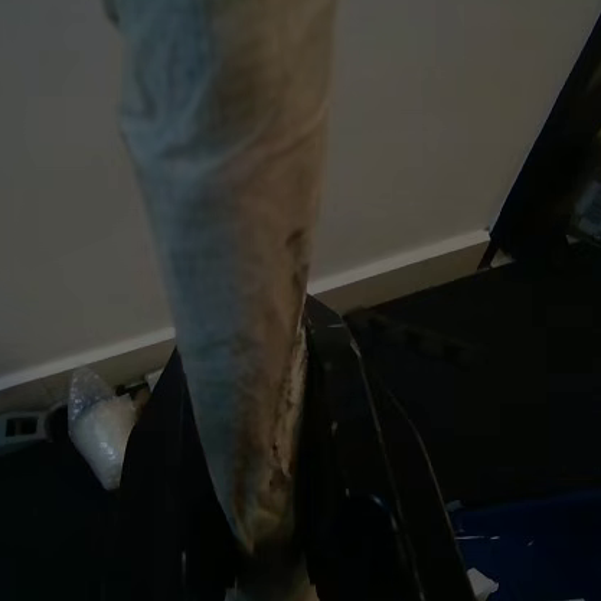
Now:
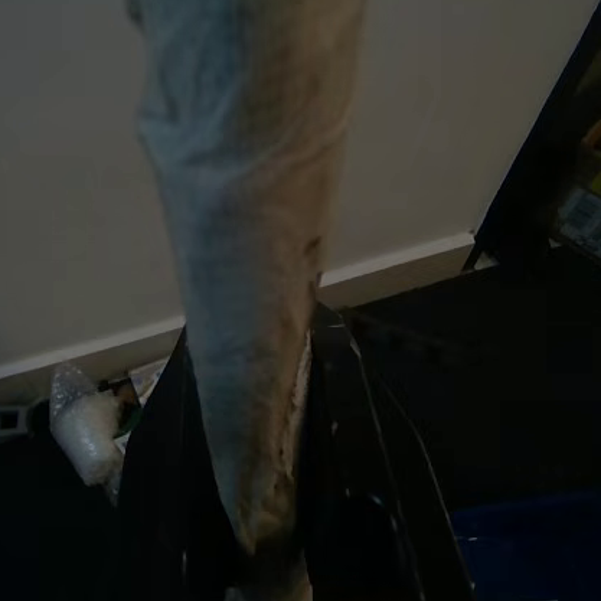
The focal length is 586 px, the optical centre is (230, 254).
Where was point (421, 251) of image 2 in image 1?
[435, 250]
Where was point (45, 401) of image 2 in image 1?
[63, 406]
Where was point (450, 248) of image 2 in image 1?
[465, 246]
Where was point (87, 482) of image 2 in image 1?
[106, 486]
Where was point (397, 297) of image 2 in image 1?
[412, 297]
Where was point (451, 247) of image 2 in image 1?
[466, 244]
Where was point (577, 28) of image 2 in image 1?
[588, 20]
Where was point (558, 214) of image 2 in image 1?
[575, 209]
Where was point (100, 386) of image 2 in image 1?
[117, 391]
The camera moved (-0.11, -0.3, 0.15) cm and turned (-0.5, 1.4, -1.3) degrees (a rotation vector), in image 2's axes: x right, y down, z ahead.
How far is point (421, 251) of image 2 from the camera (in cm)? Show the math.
Same point in image 1: (435, 250)
Lens distortion: small
With the camera's turn undone = (435, 250) rotated by (0.5, -1.4, 1.3) degrees = (419, 249)
Parallax in x = 419 - 421 = -2 px, too small to triangulate
Depth by eye ~ 79.1 cm
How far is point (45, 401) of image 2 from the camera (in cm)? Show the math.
Same point in image 1: (63, 406)
Lens distortion: small
With the camera's turn undone = (63, 406) rotated by (0.5, -1.4, 1.3) degrees = (44, 398)
Parallax in y = 398 - 401 = -3 px, too small to triangulate
Depth by eye ~ 68.5 cm
